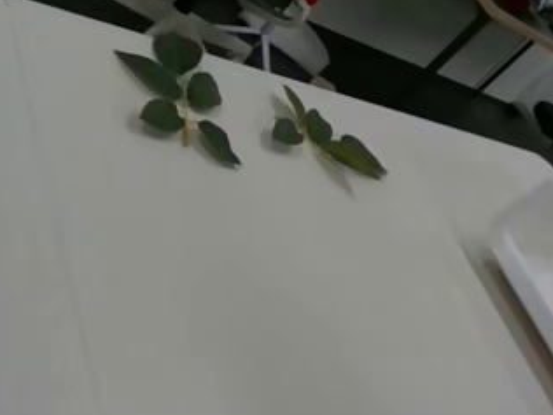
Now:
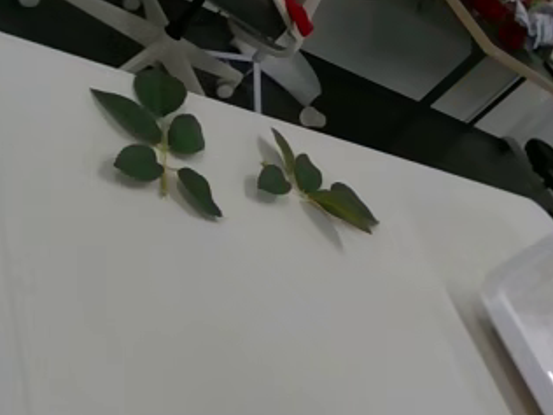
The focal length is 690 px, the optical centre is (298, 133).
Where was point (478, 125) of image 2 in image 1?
[487, 90]
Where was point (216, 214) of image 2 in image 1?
[235, 162]
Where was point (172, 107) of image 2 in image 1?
[189, 66]
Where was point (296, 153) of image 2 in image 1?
[307, 108]
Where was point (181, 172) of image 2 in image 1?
[201, 124]
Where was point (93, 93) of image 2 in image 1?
[117, 54]
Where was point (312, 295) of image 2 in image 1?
[326, 235]
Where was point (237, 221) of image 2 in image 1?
[254, 169]
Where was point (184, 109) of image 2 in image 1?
[201, 67]
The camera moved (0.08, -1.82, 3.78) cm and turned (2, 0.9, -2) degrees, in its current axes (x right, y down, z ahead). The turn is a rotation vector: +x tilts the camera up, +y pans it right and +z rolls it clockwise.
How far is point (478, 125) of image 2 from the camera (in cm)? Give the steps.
In image 1: (487, 90)
Lens distortion: small
With the camera's turn undone = (487, 90) rotated by (-2, -0.9, 2) degrees = (476, 121)
Parallax in y = 121 - 125 = -4 px, too small to triangulate
Depth by eye ≈ 373.7 cm
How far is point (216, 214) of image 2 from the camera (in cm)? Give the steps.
In image 1: (235, 162)
Lens distortion: small
With the camera's turn undone = (235, 162) rotated by (-2, -0.9, 2) degrees = (223, 184)
Parallax in y = 184 - 214 = -30 px
Pixels from centre = 184 - 133 = 51 px
Depth = (focal length * move down - pixels from centre * move ahead) / parallax = (690 * (-1.82) - 51 * 3.78) / (-30) = (-1255.8 - 192.78) / (-30) = -1448.58 / (-30) = 48.3 cm
